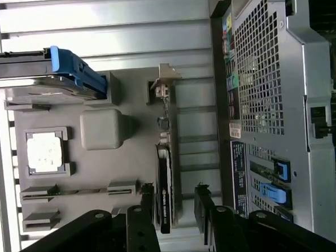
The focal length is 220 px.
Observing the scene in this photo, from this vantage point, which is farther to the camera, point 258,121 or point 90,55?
point 90,55

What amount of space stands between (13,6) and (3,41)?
0.049 m

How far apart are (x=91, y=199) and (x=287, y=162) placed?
243 mm

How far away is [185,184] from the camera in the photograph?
307 millimetres

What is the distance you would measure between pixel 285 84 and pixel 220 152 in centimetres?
14.9

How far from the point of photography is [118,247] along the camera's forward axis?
9.7cm

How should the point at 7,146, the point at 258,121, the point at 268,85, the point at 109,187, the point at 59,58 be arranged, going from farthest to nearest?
1. the point at 7,146
2. the point at 109,187
3. the point at 258,121
4. the point at 268,85
5. the point at 59,58

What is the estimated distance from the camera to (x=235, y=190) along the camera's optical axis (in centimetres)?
29.2

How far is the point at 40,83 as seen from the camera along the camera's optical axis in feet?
0.496

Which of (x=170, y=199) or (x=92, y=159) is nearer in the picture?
(x=170, y=199)

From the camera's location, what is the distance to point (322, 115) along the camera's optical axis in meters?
0.141

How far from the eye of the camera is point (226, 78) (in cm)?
28.7

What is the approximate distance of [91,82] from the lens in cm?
20.5

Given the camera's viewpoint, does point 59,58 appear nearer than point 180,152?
Yes

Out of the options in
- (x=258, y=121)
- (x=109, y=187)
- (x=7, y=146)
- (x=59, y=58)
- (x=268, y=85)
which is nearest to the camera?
(x=59, y=58)

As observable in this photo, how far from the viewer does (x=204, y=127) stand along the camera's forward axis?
0.305 meters

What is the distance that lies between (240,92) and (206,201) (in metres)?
0.157

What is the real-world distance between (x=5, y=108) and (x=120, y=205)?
0.605 ft

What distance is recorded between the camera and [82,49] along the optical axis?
11.79 inches

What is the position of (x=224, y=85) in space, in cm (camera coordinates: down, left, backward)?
(-5.3, -7.2, -28.8)

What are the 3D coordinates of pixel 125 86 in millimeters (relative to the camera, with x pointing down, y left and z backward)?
(-53, 58, -298)

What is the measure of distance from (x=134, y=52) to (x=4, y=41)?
0.179m

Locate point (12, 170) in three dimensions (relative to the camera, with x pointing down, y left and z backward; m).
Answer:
(0.062, 0.214, -0.297)
